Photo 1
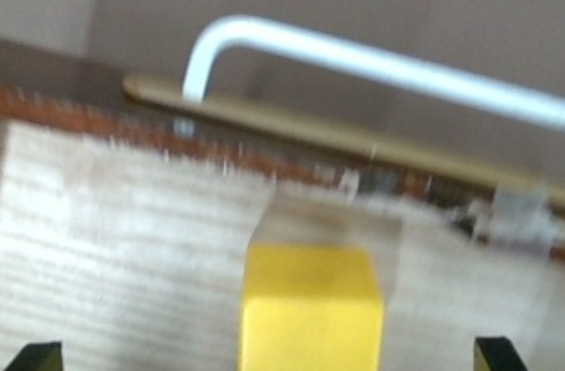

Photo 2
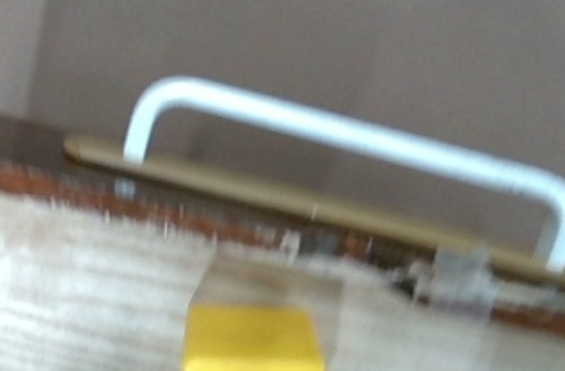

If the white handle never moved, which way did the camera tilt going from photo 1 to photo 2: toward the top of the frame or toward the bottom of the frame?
toward the top of the frame
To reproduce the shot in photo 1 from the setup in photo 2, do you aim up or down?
down
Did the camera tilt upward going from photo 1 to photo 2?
yes
